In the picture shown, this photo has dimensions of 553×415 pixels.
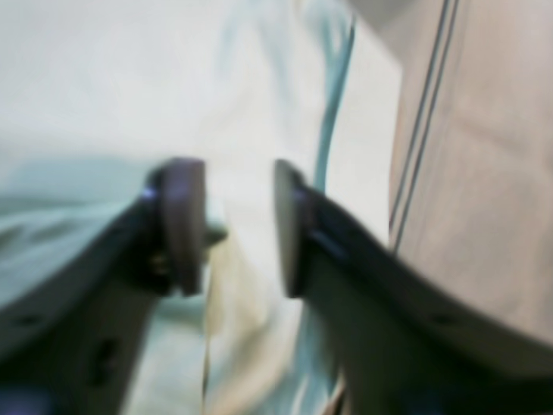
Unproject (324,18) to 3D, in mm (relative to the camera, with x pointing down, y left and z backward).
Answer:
(-110, -27, -194)

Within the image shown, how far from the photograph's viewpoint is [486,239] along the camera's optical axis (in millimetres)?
205

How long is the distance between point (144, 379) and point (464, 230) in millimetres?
189

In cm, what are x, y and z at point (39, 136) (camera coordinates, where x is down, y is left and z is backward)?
(-3.4, 11.1, -14.0)

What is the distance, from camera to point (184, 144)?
158 mm

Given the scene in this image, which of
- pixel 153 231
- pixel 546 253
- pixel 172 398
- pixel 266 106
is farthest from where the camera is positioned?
pixel 546 253

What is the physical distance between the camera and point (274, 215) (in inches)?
6.55

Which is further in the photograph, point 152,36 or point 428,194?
point 428,194

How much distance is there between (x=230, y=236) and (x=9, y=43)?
0.467ft

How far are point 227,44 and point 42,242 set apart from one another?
0.444ft

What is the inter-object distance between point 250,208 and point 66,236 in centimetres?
8.7

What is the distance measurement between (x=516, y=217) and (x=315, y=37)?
6.35 inches

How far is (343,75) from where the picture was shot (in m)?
0.191

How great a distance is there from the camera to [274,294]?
0.531ft

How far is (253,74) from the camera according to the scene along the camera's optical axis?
17.4cm

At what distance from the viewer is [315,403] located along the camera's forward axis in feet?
0.532

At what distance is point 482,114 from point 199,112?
0.174 m

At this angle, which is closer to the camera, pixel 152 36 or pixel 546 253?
pixel 152 36

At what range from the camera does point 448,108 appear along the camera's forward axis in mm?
210

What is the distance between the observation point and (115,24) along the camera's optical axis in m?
0.159

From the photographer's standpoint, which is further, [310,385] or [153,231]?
[310,385]

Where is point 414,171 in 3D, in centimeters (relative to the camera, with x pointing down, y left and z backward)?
(-2.1, -7.7, -19.7)

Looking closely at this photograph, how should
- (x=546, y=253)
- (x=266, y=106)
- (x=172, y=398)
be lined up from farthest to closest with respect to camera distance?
1. (x=546, y=253)
2. (x=266, y=106)
3. (x=172, y=398)
